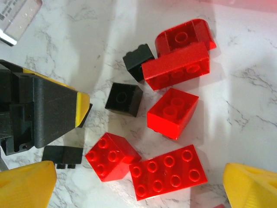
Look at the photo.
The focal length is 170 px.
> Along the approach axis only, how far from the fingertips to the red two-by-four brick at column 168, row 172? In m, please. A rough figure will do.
0.04 metres
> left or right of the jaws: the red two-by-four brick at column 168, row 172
right
